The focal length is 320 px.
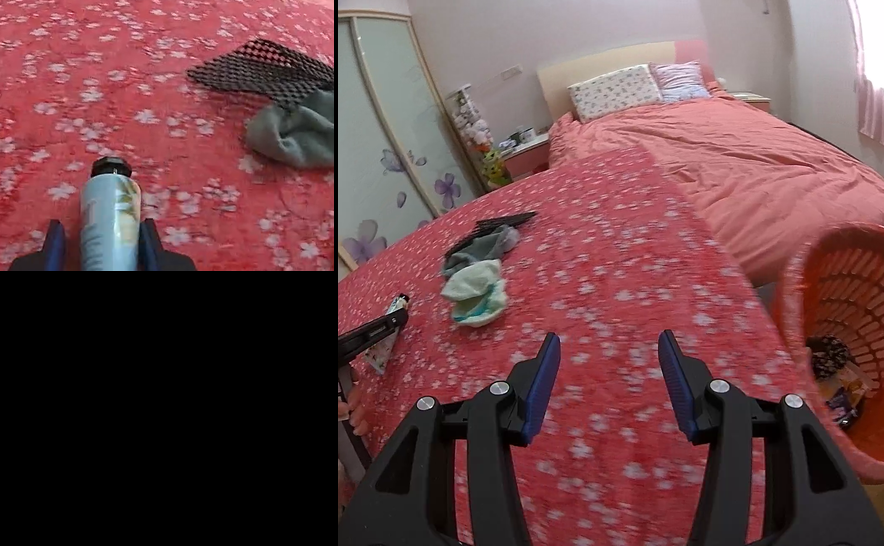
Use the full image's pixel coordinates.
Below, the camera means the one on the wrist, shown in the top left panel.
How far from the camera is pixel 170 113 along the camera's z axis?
179 millimetres

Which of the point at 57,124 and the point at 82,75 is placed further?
the point at 82,75

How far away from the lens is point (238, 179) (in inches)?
6.15

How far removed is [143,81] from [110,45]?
4.5cm

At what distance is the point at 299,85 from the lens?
0.181m

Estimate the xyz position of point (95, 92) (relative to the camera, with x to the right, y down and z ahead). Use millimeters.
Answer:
(-41, -25, 181)

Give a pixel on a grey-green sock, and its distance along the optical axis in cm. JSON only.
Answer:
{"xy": [316, 127], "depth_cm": 16.6}

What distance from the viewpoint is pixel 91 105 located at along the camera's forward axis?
175mm

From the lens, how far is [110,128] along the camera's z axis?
0.542ft

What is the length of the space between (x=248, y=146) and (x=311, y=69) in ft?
0.289

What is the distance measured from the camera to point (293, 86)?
18.1 cm

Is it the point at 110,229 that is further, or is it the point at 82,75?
the point at 82,75

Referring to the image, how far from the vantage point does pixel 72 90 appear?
0.180 metres

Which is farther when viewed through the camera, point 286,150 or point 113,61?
point 113,61

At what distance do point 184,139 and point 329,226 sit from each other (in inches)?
3.58

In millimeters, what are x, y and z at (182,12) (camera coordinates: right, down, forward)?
(17, -109, 270)

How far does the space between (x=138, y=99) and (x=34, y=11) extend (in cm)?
14.3

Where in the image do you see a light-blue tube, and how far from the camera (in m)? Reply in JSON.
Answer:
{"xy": [108, 258], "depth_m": 0.094}

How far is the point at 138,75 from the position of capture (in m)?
0.198
